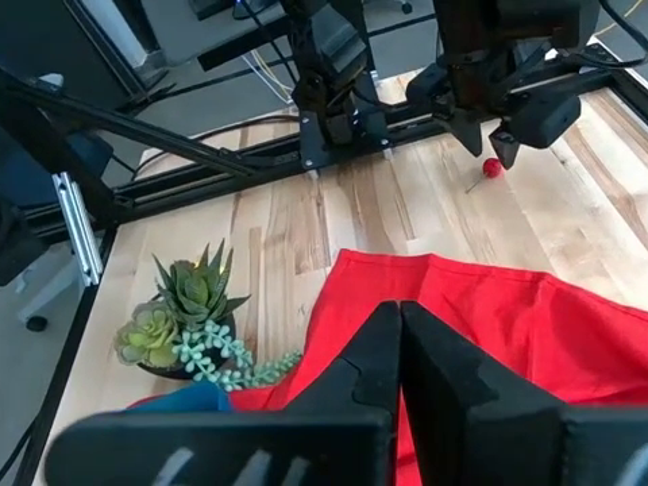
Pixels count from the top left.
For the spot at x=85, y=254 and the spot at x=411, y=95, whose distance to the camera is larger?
The spot at x=85, y=254 is the more distant one.
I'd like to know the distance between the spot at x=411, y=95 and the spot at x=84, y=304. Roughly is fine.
Best guess: 49 cm.
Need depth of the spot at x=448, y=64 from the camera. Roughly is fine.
I'd estimate 41 cm.
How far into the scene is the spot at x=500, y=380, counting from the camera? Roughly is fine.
Around 6 cm.
